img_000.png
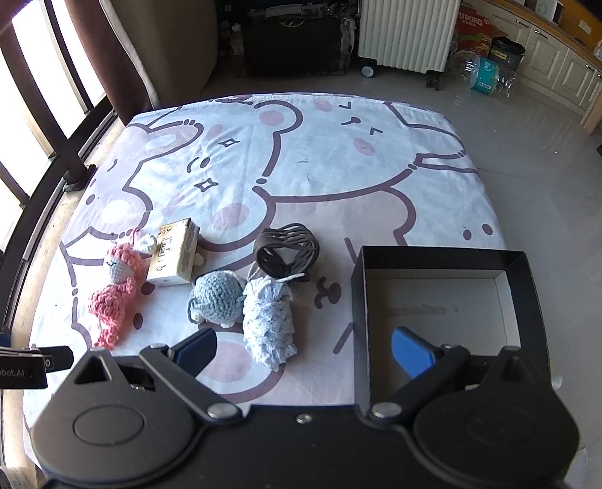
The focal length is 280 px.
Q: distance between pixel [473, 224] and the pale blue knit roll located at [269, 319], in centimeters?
~31.1 cm.
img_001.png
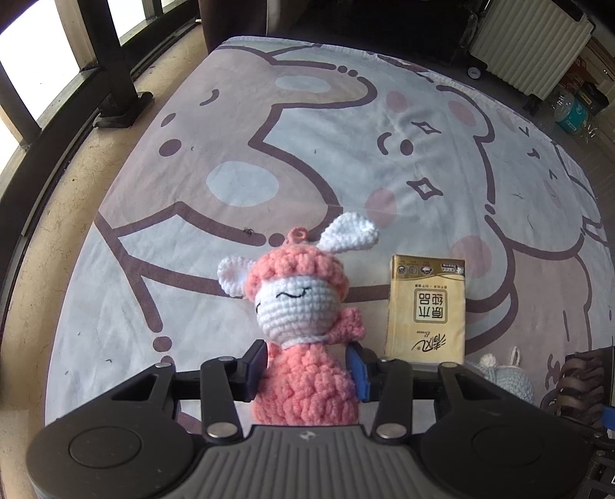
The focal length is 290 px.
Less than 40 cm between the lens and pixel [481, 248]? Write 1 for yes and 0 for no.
1
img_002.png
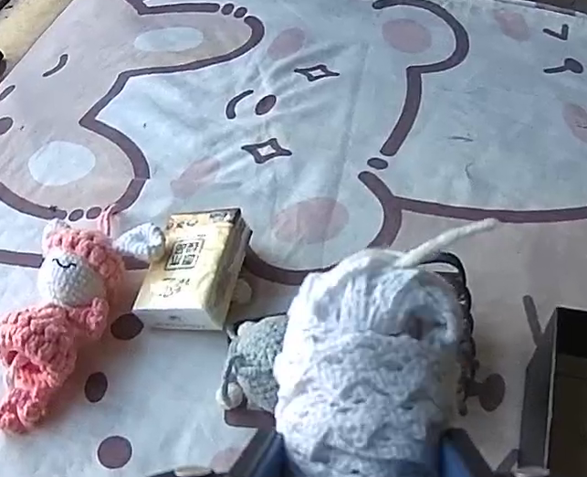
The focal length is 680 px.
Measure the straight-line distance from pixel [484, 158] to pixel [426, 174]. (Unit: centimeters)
~4.8 cm.
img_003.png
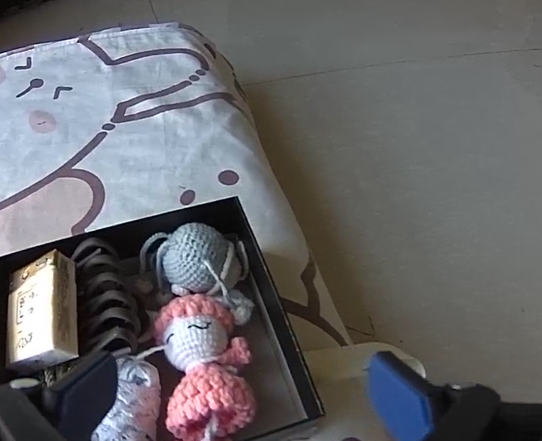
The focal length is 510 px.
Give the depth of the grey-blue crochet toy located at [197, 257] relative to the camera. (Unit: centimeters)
~35.2 cm.
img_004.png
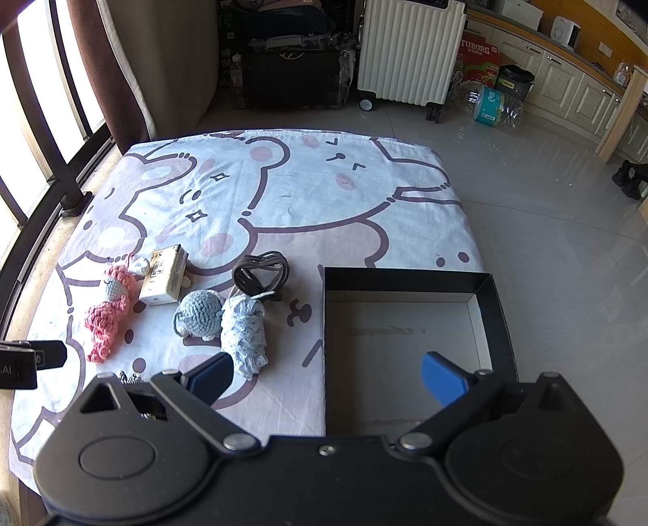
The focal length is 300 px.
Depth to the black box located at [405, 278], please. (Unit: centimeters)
~32.7 cm.
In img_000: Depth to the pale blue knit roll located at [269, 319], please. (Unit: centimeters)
~24.3 cm.
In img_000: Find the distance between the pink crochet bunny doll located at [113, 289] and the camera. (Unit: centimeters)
~27.0 cm.
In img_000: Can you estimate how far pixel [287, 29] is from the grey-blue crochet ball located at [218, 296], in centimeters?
~94.5 cm.
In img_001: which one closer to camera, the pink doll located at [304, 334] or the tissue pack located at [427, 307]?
The pink doll.
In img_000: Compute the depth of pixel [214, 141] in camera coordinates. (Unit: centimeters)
~43.3 cm.
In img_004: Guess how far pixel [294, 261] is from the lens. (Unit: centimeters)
~39.6 cm.
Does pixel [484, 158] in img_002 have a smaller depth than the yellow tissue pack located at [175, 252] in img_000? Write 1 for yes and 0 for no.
0
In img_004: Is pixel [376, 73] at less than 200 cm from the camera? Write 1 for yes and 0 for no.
1
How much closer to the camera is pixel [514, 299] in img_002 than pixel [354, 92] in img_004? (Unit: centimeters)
63.7 cm.
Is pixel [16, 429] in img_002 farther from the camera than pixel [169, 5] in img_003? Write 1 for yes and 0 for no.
0
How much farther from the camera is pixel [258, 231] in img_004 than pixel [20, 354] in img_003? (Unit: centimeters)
12.5 cm.
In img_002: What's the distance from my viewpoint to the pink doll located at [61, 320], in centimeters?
~38.6 cm.
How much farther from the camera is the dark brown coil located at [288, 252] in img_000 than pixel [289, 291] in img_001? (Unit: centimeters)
14.8 cm.
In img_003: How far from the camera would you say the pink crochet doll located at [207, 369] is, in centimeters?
~32.3 cm.
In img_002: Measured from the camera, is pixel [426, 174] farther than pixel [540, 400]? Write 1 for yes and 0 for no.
1
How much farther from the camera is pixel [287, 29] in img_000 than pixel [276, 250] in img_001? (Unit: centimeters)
56.6 cm.
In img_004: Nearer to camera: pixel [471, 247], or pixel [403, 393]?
Pixel [403, 393].
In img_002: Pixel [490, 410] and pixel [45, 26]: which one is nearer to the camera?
Pixel [490, 410].
